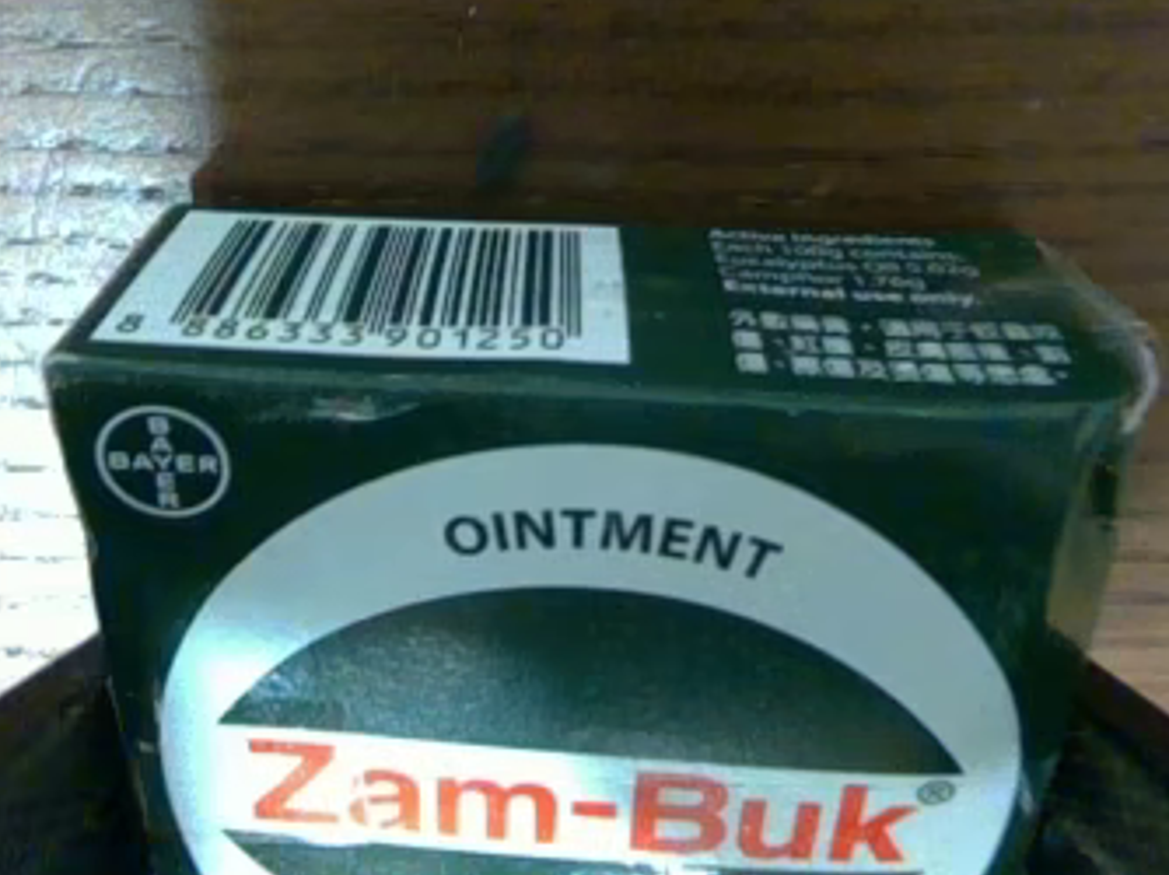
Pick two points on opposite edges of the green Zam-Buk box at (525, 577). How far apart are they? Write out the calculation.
Physical span ≈ 5.9 cm
Edge pixels: (93, 564), (1097, 595)
Span in the image = √((1097 - 93)² + (595 - 564)²) = 1004 px
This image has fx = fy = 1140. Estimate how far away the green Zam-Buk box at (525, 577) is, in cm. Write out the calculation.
Depth = focal length × physical span / span in the image = 1140 × 5.9 / 1004 = 6.7 cm
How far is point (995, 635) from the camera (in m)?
0.066
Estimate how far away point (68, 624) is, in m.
0.101
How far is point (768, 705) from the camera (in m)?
0.068
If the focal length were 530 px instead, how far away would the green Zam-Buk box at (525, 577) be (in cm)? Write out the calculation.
Depth = focal length × physical span / span in the image = 530 × 5.9 / 1004 = 3.1 cm
